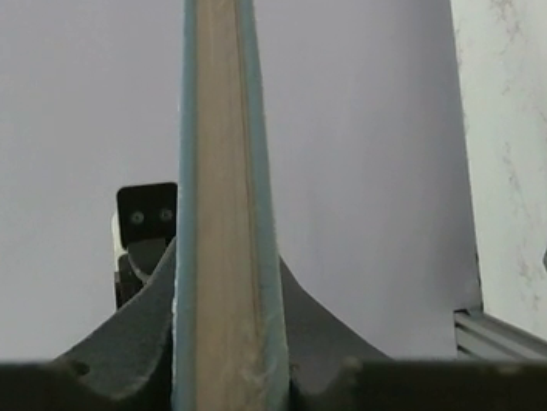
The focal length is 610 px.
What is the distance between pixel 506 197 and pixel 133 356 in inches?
24.88

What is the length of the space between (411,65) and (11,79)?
508 millimetres

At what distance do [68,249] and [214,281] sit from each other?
2.284 ft

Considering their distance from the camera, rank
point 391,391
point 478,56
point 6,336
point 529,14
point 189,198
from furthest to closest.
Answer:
point 6,336, point 478,56, point 529,14, point 189,198, point 391,391

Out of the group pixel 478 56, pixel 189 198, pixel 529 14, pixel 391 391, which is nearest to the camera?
pixel 391 391

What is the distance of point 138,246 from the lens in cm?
33.6

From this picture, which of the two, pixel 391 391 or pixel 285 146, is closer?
pixel 391 391

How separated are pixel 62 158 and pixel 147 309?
0.674 m

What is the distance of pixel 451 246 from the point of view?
81.4 centimetres

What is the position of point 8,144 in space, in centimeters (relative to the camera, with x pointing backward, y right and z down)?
(-71.1, -32.2, -7.4)

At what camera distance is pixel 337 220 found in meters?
0.785

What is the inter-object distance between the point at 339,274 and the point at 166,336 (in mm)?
713

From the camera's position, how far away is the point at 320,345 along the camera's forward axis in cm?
8.4

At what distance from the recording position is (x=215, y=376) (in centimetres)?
7.3

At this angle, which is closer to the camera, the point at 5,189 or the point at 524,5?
the point at 524,5

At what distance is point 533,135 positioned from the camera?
1.922 feet

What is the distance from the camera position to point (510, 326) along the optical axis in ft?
2.272

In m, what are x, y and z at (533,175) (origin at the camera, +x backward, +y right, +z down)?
(-0.595, 0.250, -0.030)

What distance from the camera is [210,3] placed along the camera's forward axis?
3.88 inches

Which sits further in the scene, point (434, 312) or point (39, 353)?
point (434, 312)

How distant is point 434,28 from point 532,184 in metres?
0.291

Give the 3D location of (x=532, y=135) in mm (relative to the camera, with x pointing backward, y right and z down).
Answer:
(-589, 247, -68)

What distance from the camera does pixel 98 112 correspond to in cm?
72.7
